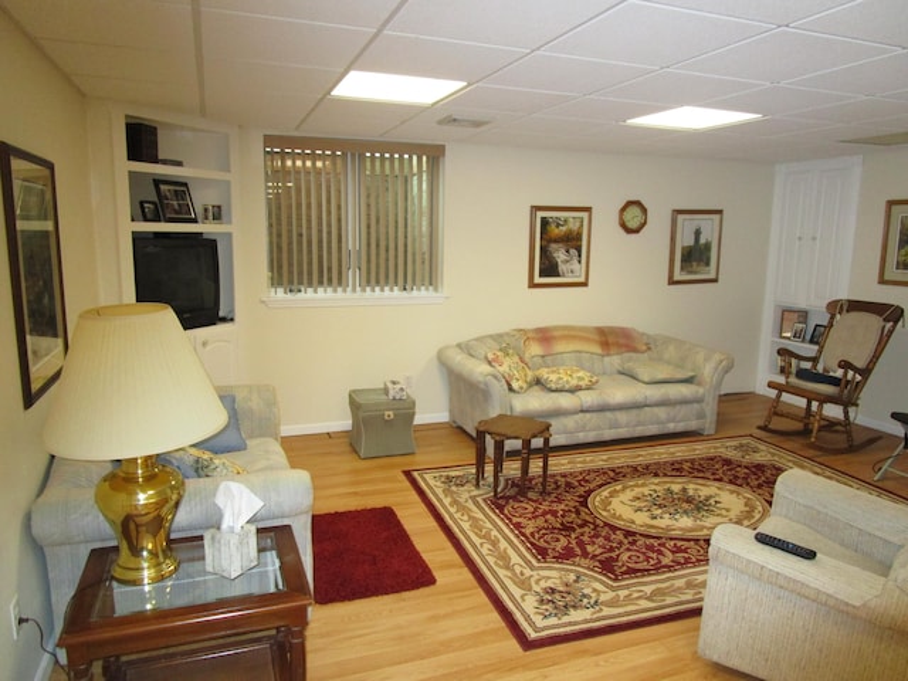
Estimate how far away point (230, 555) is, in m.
2.258
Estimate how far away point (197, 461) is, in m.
2.957
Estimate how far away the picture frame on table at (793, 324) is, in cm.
705.5
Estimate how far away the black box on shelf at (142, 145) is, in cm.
439.1
